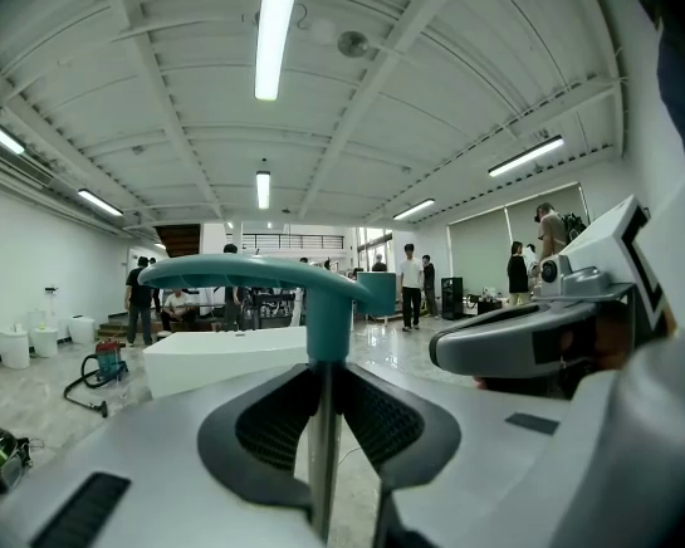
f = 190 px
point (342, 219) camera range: 199.1 in
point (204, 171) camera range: 93.9 in
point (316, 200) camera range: 160.3 in
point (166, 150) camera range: 65.2 in
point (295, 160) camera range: 100.9 in
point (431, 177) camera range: 126.3 in
